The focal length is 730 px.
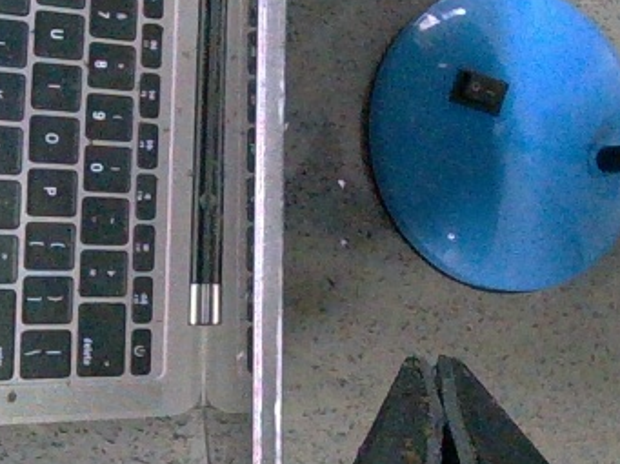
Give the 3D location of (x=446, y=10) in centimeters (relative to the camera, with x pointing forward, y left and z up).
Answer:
(31.2, -6.0, 9.7)

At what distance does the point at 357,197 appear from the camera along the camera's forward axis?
1.012 ft

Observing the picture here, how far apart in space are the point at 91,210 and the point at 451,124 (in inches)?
5.81

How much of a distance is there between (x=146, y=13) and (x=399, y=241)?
13.8 centimetres

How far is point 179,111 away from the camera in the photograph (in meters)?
0.281

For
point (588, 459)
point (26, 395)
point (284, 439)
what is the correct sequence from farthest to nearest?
1. point (588, 459)
2. point (284, 439)
3. point (26, 395)

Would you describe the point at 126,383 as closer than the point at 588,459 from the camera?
Yes

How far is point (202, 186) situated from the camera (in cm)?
28.2

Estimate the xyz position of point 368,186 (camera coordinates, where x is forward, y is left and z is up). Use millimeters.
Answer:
(310, -25, 20)

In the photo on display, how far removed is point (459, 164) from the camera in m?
0.303

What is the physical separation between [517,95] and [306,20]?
95mm

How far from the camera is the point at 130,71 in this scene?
27.6 cm

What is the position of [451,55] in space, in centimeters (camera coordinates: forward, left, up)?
(30.5, -6.1, 7.6)

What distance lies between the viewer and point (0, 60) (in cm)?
26.2

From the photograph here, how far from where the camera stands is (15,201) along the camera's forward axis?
0.262 metres

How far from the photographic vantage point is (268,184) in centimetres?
9.1

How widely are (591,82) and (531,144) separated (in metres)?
0.046

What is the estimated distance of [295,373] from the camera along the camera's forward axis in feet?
0.977

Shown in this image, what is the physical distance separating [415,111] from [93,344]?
0.514ft

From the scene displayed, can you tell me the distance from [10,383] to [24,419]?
1.4 centimetres

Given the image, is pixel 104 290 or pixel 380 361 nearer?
pixel 104 290

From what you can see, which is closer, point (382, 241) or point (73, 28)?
point (73, 28)

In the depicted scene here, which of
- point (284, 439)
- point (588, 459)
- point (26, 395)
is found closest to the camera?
point (26, 395)
